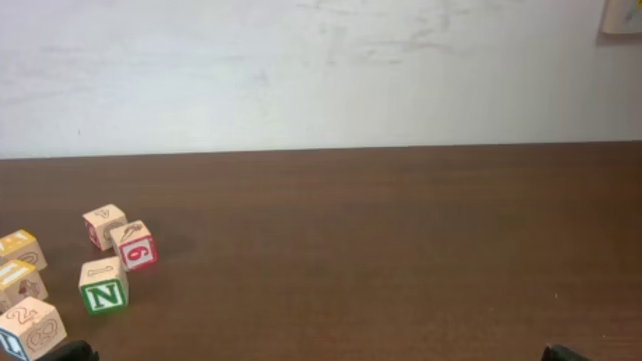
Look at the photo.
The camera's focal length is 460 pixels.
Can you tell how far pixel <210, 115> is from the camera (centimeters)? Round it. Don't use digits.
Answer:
Sixty-three centimetres
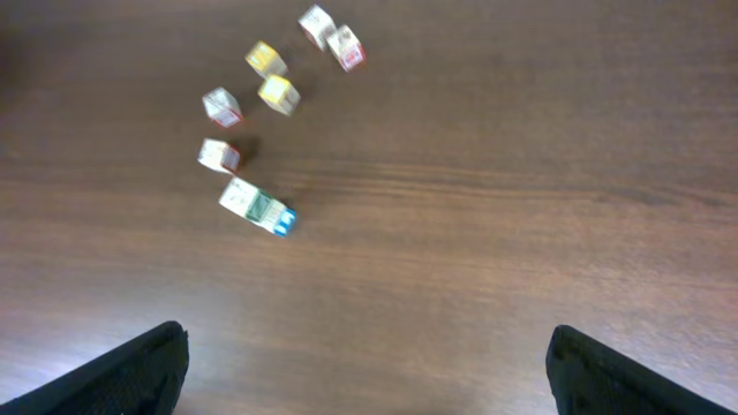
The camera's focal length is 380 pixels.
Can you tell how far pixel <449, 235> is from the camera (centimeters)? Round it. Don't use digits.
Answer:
Thirty-eight centimetres
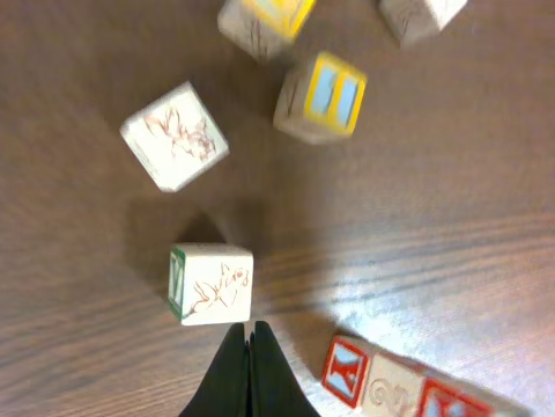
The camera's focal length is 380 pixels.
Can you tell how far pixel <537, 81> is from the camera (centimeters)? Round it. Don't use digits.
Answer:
Thirty-one centimetres
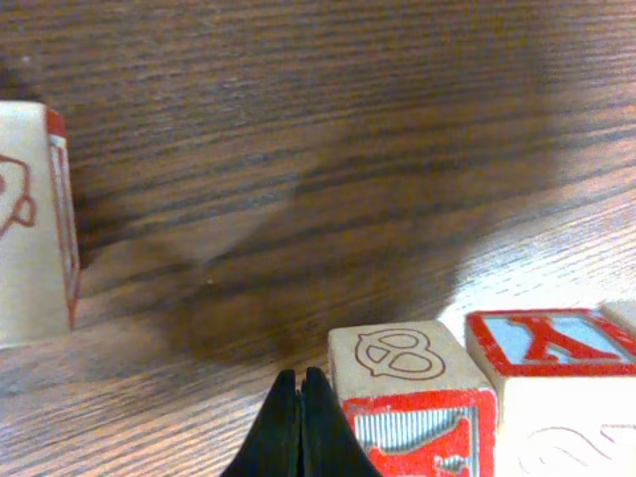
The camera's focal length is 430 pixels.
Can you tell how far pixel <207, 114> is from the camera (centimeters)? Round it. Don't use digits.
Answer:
Nine centimetres
